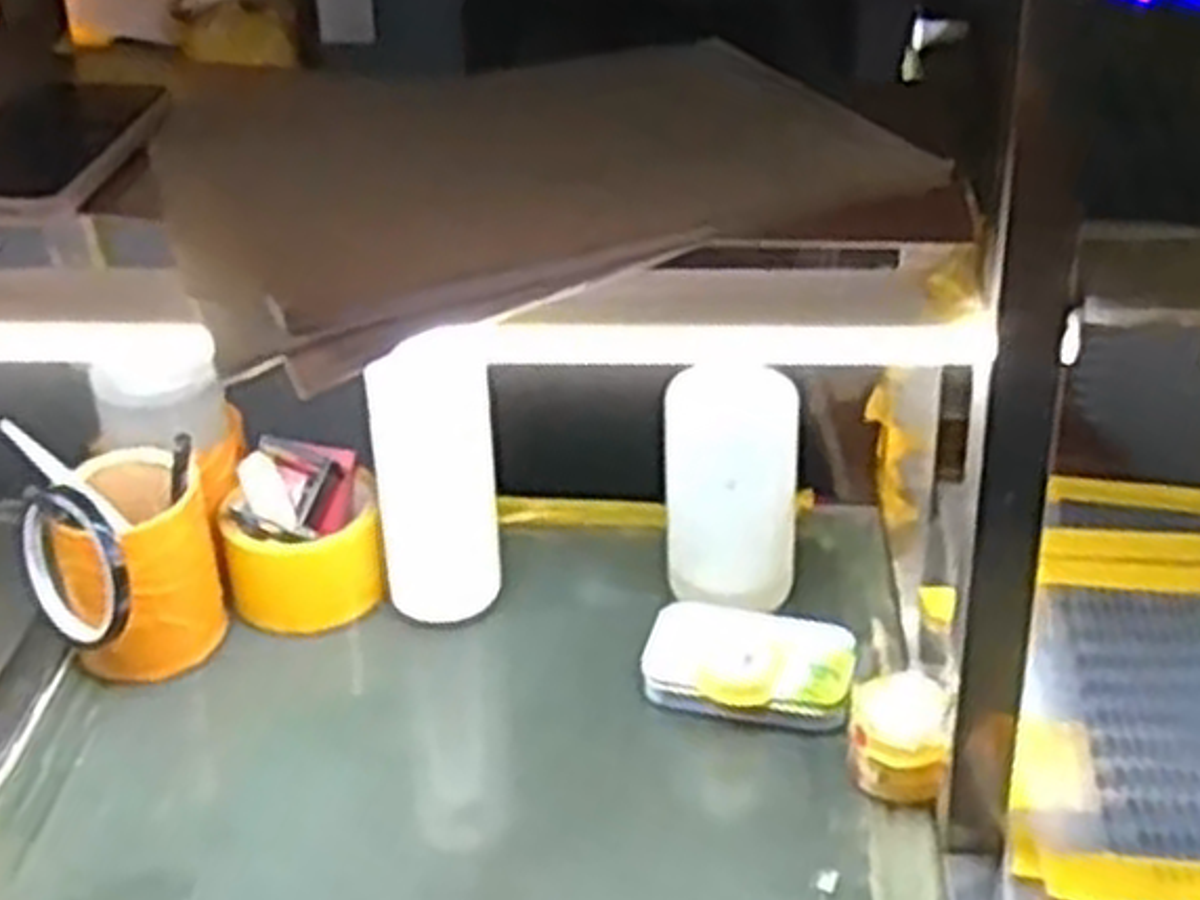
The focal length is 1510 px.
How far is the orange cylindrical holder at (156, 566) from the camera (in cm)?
86.2
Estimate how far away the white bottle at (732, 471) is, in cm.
84.7
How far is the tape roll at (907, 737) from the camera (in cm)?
77.1
